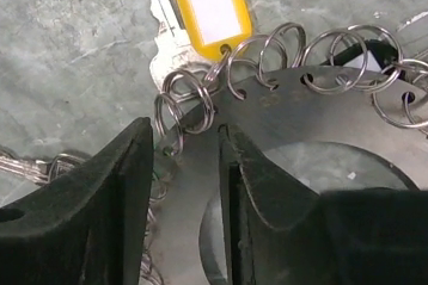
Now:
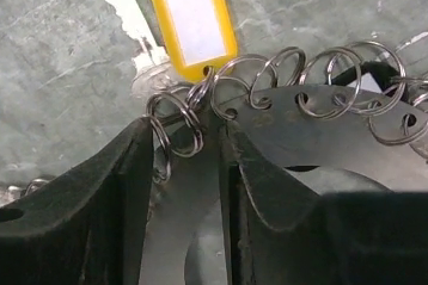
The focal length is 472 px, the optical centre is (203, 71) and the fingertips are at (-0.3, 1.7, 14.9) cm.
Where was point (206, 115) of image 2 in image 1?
[219, 95]
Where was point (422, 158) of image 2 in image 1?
[420, 132]
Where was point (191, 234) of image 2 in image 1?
[205, 204]
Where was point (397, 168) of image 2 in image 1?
[397, 143]
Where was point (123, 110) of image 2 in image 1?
[143, 87]
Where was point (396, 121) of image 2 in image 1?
[396, 97]
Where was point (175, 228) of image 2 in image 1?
[189, 197]
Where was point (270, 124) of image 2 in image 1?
[277, 104]
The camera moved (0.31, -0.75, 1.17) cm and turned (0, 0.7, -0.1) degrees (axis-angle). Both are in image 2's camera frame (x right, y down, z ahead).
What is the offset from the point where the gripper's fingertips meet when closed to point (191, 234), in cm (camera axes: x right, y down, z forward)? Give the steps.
Match in image 1: (205, 204)
Lens distortion: small
With the camera's turn undone = (205, 204) rotated by (0, -0.7, 0.1) degrees = (199, 204)
Shift in y = 204 - 234 = -30 px
Pixels from centre = 204 - 71 = 133 px
Depth = (focal length * move down - pixels from centre * move ahead) / shift = (472 * (-0.75) - 133 * 1.17) / (-30) = (-354 - 155.61) / (-30) = -509.61 / (-30) = 17.0 cm
Right of the camera = (x - centre x) * depth / focal length = (191 - 203) * 17.0 / 472 = -0.4 cm
Down from the camera = (y - centre y) * depth / focal length = (234 - 71) * 17.0 / 472 = 5.9 cm
From the fingertips = (right, down, depth) - fingertips = (-0.4, 5.9, 17.0) - (-0.3, 1.7, 14.9) = (-0.1, 4.2, 2.1) cm
Between the fingers? no
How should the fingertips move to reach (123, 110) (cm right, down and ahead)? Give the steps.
Match in image 1: (143, 87)
Lens distortion: small
With the camera's turn undone = (143, 87) rotated by (0, -0.7, 0.1) degrees = (137, 87)
Shift in y = 87 - 110 = -23 px
Pixels from centre = 87 - 71 = 16 px
Depth = (focal length * move down - pixels from centre * move ahead) / shift = (472 * (-0.75) - 16 * 1.17) / (-23) = (-354 - 18.72) / (-23) = -372.72 / (-23) = 16.2 cm
Right of the camera = (x - centre x) * depth / focal length = (123 - 203) * 16.2 / 472 = -2.7 cm
Down from the camera = (y - centre y) * depth / focal length = (110 - 71) * 16.2 / 472 = 1.3 cm
From the fingertips = (right, down, depth) - fingertips = (-2.7, 1.3, 16.2) - (-0.3, 1.7, 14.9) = (-2.4, -0.4, 1.3) cm
Between the fingers? maybe
